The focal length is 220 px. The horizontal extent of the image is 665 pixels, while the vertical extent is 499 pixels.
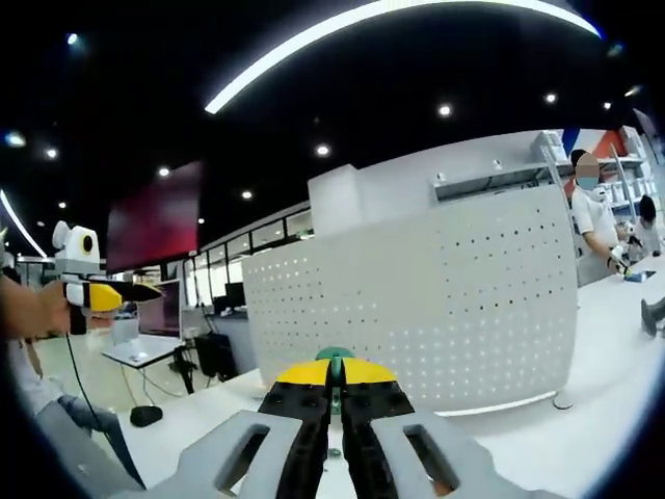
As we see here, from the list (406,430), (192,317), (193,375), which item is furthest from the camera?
(192,317)

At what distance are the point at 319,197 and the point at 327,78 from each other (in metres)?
1.645

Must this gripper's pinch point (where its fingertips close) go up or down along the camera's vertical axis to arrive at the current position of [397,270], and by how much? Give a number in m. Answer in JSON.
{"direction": "up", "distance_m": 0.034}

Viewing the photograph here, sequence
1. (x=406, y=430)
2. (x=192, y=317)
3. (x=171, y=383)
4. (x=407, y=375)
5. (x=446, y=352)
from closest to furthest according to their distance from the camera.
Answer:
(x=406, y=430), (x=446, y=352), (x=407, y=375), (x=171, y=383), (x=192, y=317)

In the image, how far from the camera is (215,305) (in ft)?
8.506

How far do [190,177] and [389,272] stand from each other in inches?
28.53

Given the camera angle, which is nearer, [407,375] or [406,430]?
[406,430]

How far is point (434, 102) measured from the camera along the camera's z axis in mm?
1960

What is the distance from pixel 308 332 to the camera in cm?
43.3

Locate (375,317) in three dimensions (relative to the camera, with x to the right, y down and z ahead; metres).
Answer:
(0.068, 0.103, 0.363)

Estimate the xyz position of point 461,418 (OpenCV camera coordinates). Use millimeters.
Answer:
(221, 283, 260)

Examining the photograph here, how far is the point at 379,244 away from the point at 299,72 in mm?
2252

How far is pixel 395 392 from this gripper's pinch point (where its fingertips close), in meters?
0.057

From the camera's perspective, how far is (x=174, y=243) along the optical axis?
0.592 meters

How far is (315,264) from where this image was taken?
42.5 centimetres

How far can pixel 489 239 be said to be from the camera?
0.273 meters

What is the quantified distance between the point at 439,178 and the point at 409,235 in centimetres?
201.4

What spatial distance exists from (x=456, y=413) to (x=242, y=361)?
245.3 centimetres

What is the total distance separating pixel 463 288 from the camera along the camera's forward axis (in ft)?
0.962

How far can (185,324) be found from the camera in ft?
14.387

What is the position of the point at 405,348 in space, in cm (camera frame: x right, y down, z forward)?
(11.8, 15.4, 33.5)

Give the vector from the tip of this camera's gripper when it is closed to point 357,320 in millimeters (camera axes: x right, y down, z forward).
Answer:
(28, 57, 252)

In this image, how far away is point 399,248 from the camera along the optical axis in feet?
1.135

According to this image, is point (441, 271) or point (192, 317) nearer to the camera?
point (441, 271)

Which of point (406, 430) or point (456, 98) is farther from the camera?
point (456, 98)

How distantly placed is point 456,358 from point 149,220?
997 mm

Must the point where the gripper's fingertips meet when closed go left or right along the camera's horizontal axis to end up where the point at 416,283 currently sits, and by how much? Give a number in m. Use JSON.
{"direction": "right", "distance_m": 0.116}
